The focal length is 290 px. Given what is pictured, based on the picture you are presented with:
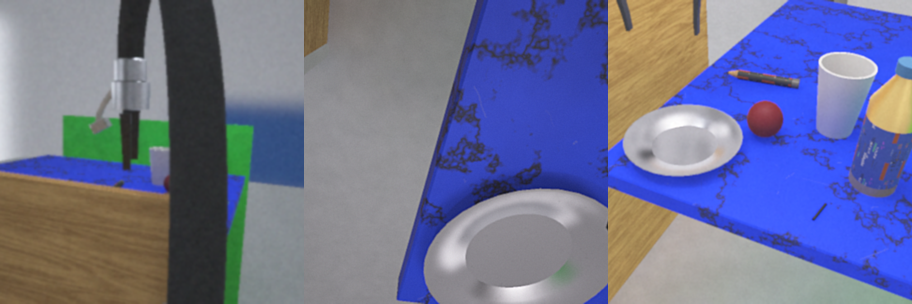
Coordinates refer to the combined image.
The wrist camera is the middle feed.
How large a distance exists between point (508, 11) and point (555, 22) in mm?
29

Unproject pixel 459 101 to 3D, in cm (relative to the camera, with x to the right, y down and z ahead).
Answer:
(0.2, -3.3, 19.3)

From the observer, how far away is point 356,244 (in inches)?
57.45

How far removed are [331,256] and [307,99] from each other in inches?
33.76

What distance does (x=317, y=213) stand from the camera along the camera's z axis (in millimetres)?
1338

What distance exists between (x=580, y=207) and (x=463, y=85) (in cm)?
13.0

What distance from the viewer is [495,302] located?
0.290 m

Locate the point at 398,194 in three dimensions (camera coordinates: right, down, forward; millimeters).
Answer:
(-265, 195, 1323)

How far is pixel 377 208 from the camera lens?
135.2 centimetres

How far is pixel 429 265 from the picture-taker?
9.60 inches

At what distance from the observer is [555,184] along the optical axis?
235 millimetres

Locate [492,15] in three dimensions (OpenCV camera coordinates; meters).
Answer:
(0.021, -0.078, 0.169)

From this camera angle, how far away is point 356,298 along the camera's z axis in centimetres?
167.8

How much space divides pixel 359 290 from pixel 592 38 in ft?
5.954

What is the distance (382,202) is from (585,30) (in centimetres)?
126.9

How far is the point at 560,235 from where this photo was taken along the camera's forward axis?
0.259m

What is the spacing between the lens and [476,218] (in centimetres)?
22.8
